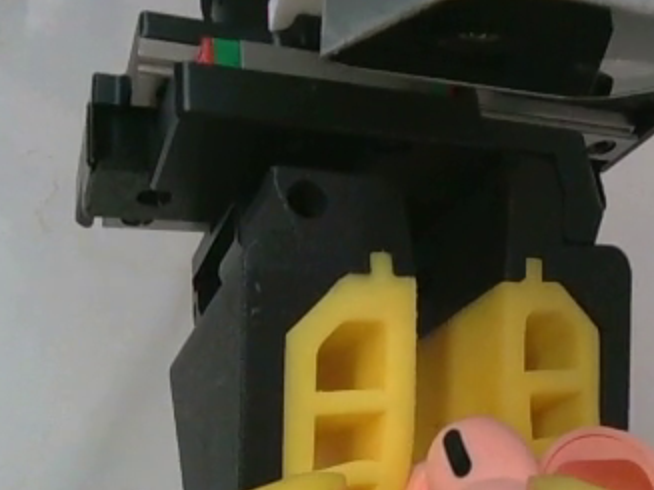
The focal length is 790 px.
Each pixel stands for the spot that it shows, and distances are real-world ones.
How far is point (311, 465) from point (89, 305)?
0.221 m

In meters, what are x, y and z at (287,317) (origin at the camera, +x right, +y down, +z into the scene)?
(-0.005, 0.010, 0.107)

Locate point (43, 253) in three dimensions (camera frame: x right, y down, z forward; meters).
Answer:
(-0.106, 0.003, 0.312)

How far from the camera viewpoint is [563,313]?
0.398 feet

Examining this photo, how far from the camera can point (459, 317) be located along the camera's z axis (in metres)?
0.132

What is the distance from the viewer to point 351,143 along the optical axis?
11.7cm

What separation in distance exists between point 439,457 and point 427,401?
0.034m

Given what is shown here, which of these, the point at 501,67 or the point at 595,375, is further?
the point at 595,375

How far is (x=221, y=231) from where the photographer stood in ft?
0.464

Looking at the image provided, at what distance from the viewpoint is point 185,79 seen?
0.357 ft

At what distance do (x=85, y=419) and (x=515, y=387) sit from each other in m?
0.212

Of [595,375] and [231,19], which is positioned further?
[231,19]

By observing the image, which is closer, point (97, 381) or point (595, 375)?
point (595, 375)

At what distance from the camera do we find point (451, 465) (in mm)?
101

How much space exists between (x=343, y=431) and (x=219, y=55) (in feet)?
0.184

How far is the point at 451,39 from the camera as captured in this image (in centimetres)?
7.7

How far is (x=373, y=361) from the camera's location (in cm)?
11.3
